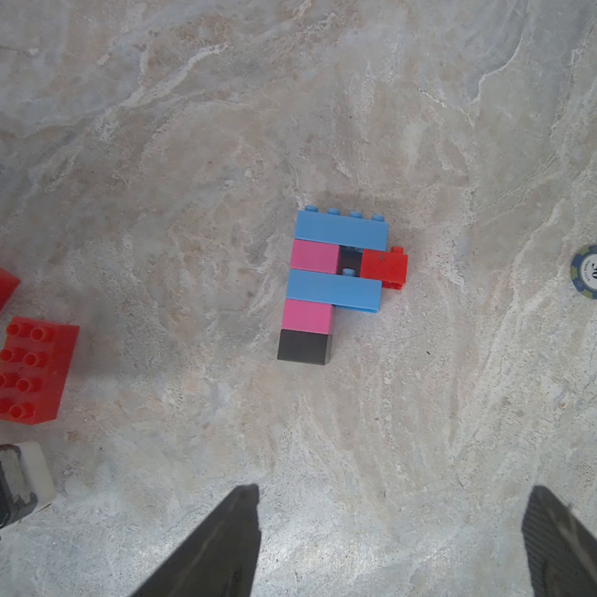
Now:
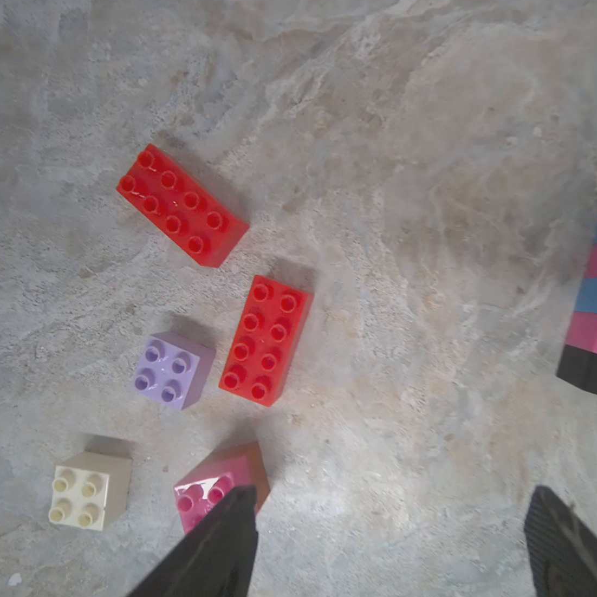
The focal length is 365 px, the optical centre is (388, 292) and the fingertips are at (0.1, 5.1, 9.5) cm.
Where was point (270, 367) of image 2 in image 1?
[26, 389]
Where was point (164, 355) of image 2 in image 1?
out of view
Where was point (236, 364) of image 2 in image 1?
out of view
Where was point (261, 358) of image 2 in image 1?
[17, 383]
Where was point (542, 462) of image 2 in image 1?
[286, 432]
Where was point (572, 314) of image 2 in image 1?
[284, 305]
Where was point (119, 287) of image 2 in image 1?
out of view
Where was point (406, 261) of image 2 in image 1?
[154, 287]
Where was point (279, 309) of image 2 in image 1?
[31, 340]
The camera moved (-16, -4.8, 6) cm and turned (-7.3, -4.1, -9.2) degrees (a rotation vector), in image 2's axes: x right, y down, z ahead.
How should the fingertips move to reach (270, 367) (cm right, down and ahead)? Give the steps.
Match in image 1: (26, 389)
Lens distortion: small
Without the rotation = (26, 389) rotated by (7.3, 4.1, 9.2) degrees = (73, 284)
Disparity in x = 73 - 270 = -197 px
Pixels from centre = 73 - 388 = -315 px
Depth = (focal length · move right - pixels from centre · move ahead) / disparity = (365 · (-16) - (-315) · 6) / (-197) = (-5840 - (-1890)) / (-197) = -3950 / (-197) = 20.1 cm
Right of the camera ≈ -6.4 cm
Down from the camera ≈ 3.8 cm
From the fingertips = (right, down, depth) - fingertips = (-6.4, 3.8, 20.1) - (0.1, 5.1, 9.5) = (-6.5, -1.3, 10.6) cm
Between the fingers? no
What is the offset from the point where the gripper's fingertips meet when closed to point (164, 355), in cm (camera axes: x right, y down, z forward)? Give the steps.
Match in image 1: out of view, so can't triangulate
Estimated depth ≈ 20.7 cm
Right of the camera ≈ -12.6 cm
Down from the camera ≈ 3.3 cm
From the fingertips = (right, down, depth) - fingertips = (-12.6, 3.3, 20.7) - (0.1, 5.1, 9.5) = (-12.7, -1.8, 11.2) cm
Between the fingers? no
